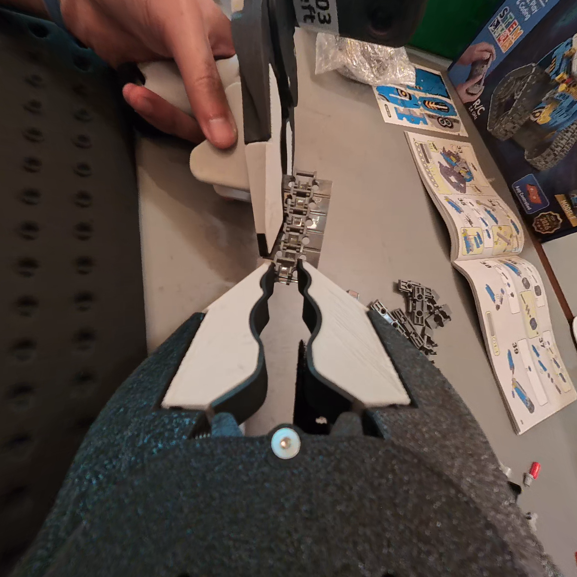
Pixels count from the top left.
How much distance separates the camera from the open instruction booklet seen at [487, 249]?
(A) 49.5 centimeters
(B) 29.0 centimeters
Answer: (B)
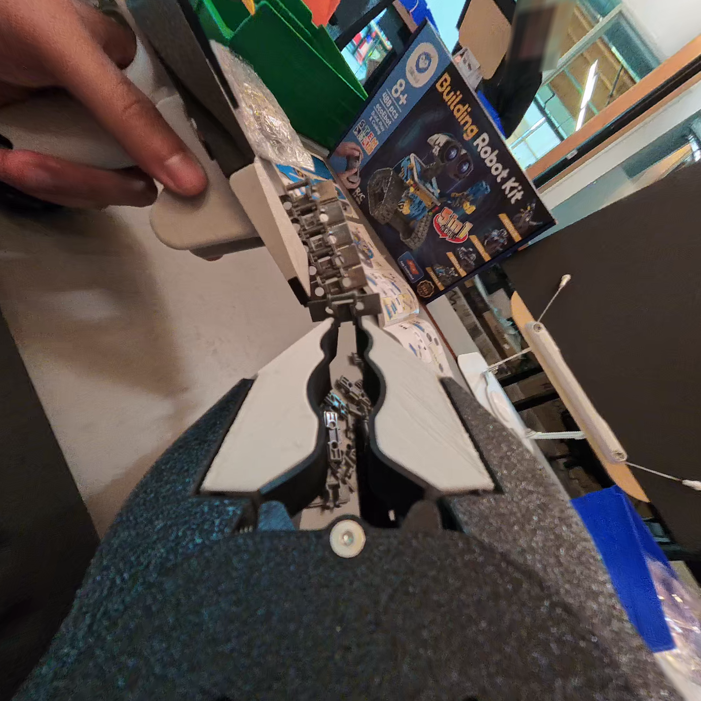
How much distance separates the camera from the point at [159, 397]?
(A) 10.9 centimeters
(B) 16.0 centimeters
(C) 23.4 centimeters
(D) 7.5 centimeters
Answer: (B)
